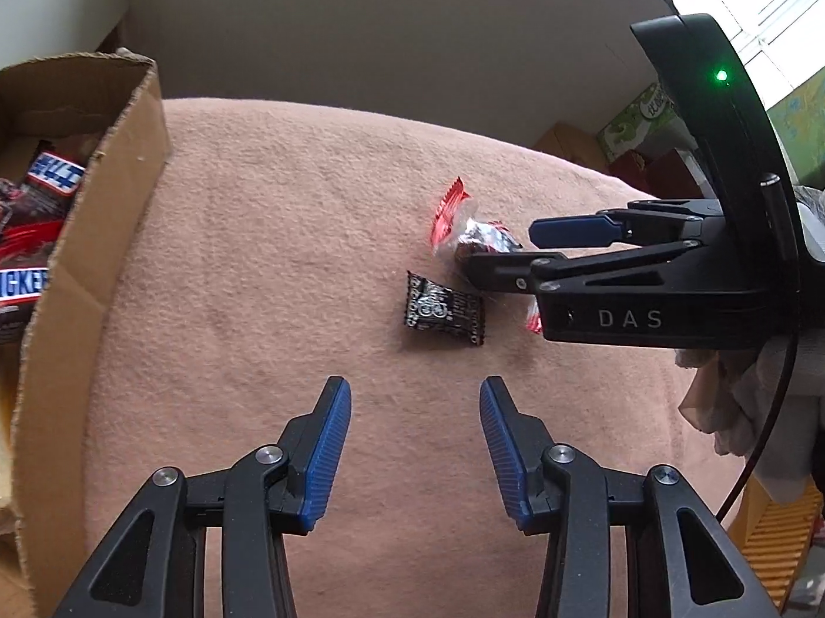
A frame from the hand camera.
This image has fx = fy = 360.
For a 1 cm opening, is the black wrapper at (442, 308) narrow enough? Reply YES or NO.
NO

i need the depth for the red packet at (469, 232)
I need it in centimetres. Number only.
18.4

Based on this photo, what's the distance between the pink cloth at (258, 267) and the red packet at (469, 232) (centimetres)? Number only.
10.7

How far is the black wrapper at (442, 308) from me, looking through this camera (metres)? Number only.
0.176

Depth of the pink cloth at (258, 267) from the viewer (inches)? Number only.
6.3

